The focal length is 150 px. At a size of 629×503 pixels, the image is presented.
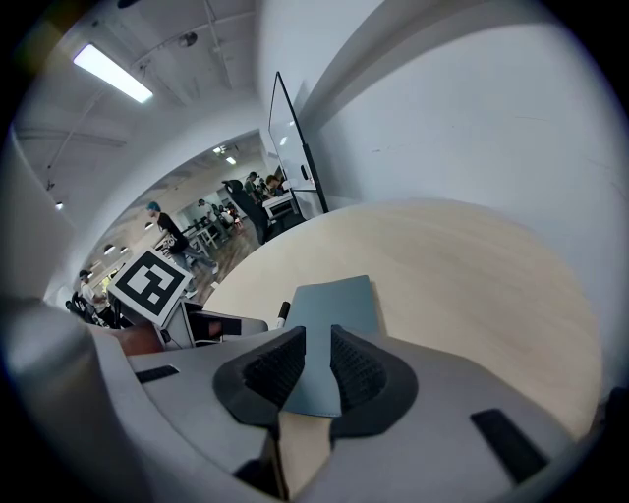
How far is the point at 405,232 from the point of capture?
0.375 meters

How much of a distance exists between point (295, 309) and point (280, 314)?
0.030m

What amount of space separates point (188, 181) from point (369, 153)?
5484 mm

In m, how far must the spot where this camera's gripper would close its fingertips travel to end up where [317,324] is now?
0.131

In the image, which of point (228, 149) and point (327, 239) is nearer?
point (327, 239)

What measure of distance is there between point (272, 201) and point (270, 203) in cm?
7.6

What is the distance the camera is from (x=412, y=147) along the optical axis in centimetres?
51.6

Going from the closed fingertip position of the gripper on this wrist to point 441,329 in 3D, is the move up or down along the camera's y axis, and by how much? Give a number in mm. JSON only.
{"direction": "down", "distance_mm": 47}

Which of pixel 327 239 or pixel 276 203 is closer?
pixel 327 239

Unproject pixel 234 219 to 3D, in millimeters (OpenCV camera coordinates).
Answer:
(-2790, -1182, 4586)

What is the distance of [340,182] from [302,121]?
0.895 meters

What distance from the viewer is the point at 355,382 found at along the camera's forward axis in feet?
0.230

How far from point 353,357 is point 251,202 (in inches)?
69.24

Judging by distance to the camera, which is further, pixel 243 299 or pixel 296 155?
pixel 296 155

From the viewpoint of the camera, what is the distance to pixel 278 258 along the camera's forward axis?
494 millimetres

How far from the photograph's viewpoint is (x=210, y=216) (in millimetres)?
4070

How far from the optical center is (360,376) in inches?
2.67

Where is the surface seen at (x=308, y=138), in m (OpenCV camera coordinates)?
(-0.102, -1.313, 1.427)

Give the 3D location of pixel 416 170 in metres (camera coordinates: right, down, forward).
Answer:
(0.457, -0.390, 0.562)

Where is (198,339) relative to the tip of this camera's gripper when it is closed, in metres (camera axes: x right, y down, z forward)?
(-0.119, 0.036, 0.013)

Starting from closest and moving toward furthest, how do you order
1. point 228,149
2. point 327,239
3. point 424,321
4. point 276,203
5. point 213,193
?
point 424,321 → point 327,239 → point 276,203 → point 228,149 → point 213,193

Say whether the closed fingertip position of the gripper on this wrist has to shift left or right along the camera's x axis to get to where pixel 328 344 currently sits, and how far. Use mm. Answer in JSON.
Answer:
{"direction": "right", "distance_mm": 23}

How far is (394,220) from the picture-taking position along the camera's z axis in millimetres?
456

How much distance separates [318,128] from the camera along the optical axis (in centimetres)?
113.2

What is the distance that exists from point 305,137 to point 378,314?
1968mm

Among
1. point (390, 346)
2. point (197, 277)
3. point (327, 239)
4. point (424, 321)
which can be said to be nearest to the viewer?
point (390, 346)

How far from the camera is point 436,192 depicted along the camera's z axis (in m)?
0.516
